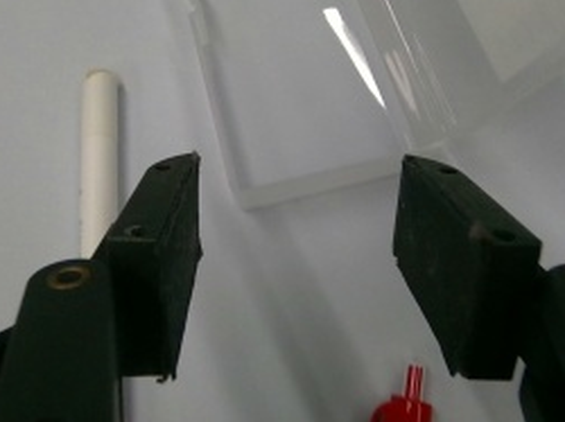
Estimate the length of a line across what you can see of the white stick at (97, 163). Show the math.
Real size ≈ 1.2 cm
Endpoints: (82, 163), (118, 163)
Size in pixels = 118 - 82 = 36 px
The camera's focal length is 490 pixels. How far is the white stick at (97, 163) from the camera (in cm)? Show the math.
Distance = focal length · real size / size in pixels = 490 · 1.2 / 36 = 16.3 cm
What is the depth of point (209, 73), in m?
0.193
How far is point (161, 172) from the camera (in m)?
0.093
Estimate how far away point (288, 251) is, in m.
0.164
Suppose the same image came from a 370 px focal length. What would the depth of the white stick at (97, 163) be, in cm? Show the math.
Distance = focal length · real size / size in pixels = 370 · 1.2 / 36 = 12.3 cm
